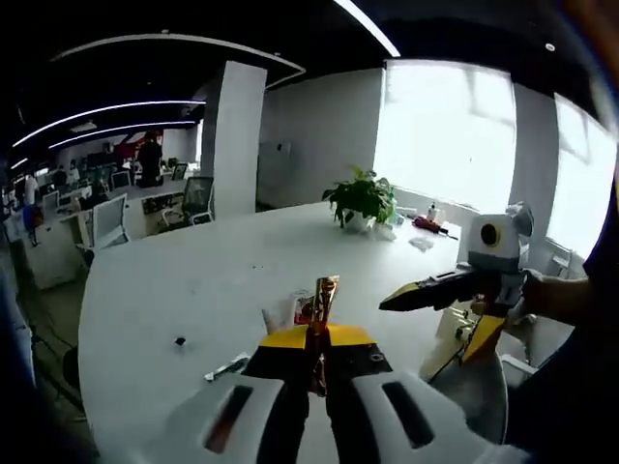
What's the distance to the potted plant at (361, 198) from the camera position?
approximately 103.0 cm
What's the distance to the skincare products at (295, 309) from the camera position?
approximately 32.3 cm
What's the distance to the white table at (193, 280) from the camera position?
approximately 57.7 cm
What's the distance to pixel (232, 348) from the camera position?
approximately 37.5 cm
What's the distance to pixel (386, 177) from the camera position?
approximately 248.2 cm
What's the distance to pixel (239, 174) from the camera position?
approximately 287.4 cm
